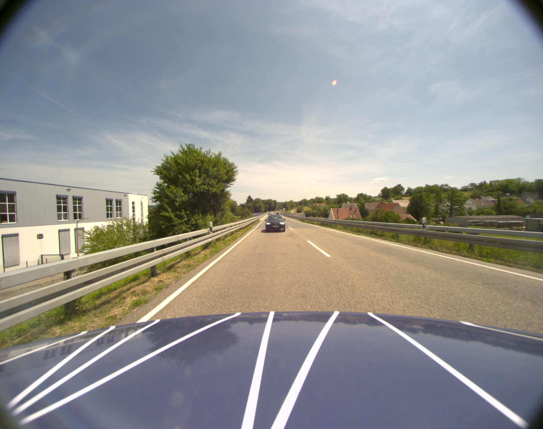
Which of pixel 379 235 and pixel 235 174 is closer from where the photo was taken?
pixel 379 235

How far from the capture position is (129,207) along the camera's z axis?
56.7 m

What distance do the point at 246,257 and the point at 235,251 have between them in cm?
136

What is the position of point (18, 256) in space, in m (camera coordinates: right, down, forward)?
(-42.65, 6.60, 31.99)

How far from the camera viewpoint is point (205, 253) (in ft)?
26.5

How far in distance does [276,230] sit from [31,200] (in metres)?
46.0

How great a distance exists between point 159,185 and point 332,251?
53.4 ft

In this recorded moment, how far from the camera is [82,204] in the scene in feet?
142

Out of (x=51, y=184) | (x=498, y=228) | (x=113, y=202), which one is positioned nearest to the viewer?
(x=51, y=184)

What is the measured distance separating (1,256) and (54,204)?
38.0 ft

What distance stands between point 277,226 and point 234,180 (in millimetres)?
10544

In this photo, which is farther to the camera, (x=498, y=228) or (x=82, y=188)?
(x=498, y=228)

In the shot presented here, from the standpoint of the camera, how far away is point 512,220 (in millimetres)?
66261

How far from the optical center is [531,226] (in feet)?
191

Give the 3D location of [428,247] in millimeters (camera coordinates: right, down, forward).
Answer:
(7011, 1395, 8583)

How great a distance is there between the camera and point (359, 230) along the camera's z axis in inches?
608

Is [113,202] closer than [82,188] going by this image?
No

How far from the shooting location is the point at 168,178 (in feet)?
62.4

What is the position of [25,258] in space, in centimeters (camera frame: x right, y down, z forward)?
(-4281, 716, 3297)

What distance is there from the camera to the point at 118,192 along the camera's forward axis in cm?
5307

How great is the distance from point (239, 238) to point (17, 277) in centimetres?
3682

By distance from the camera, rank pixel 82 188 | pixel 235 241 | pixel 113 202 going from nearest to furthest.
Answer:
1. pixel 235 241
2. pixel 82 188
3. pixel 113 202

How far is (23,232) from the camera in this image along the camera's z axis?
108 ft
